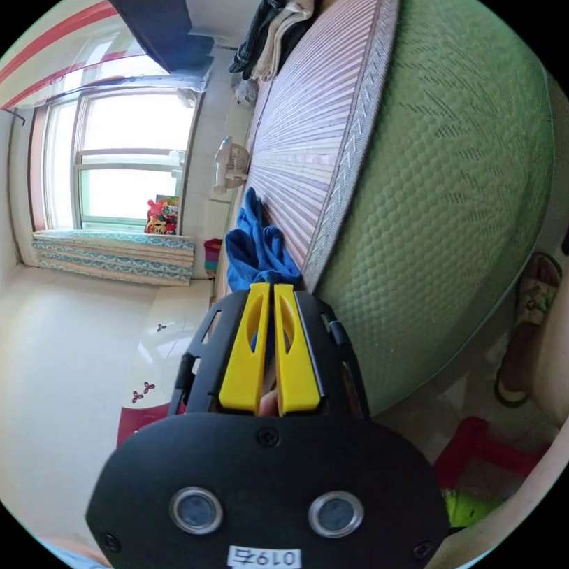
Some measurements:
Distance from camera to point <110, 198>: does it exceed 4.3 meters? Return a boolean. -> false
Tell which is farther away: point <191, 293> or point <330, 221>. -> point <191, 293>
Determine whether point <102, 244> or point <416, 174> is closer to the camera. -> point <416, 174>
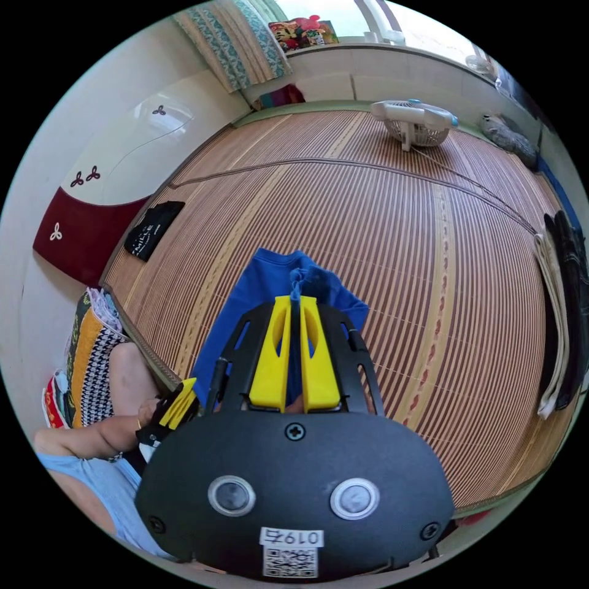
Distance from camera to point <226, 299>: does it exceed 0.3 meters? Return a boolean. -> true
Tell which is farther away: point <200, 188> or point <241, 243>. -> point <200, 188>
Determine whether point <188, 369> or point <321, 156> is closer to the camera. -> point <188, 369>
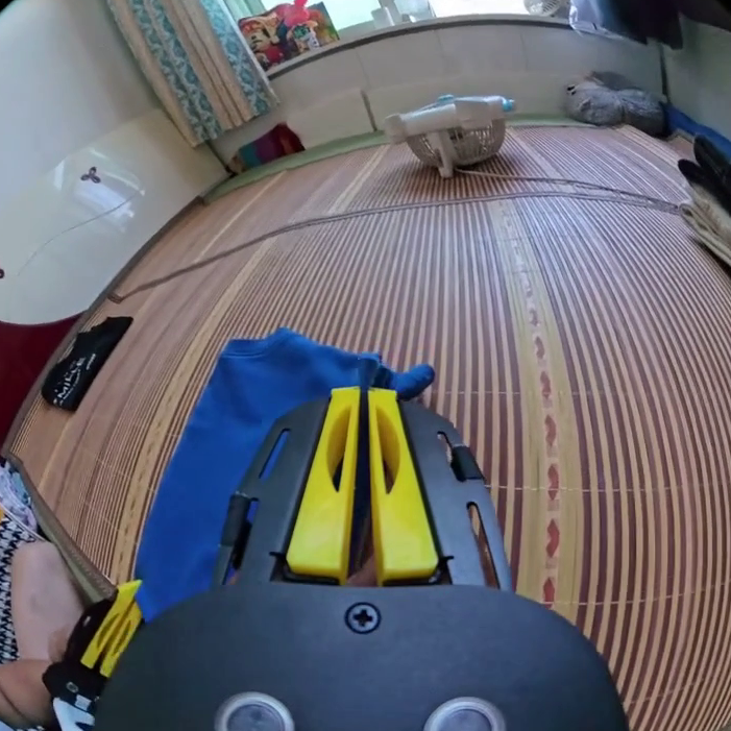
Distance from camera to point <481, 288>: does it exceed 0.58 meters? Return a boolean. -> false
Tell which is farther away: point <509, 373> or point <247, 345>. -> point <247, 345>
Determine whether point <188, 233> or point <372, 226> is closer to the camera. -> point <372, 226>
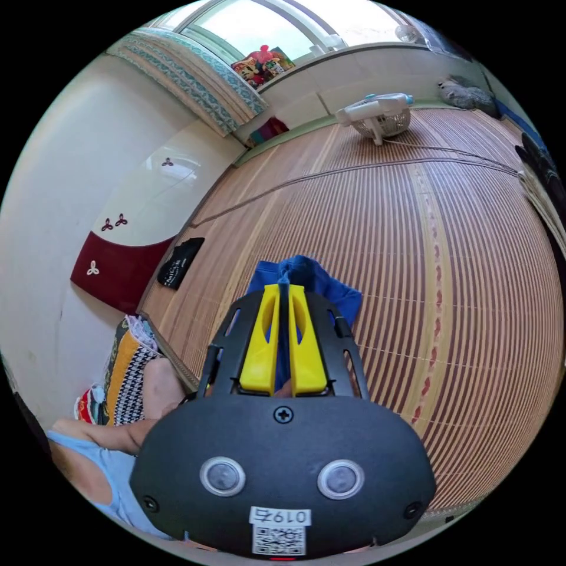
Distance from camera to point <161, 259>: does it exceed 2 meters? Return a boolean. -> false
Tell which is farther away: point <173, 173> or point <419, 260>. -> point <173, 173>
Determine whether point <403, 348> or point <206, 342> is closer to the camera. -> point <403, 348>
